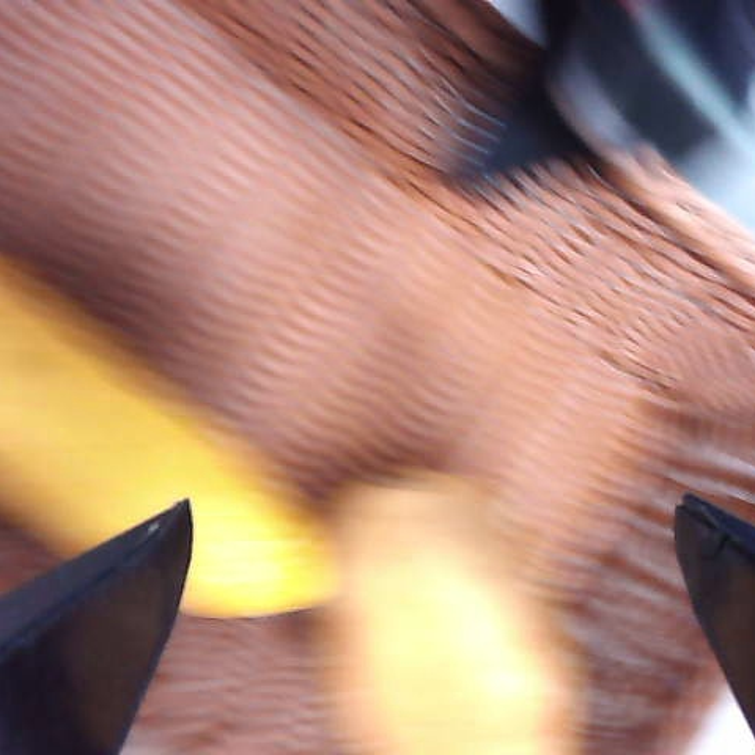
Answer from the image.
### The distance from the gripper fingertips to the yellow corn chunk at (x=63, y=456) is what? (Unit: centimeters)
It's 11.7 cm.

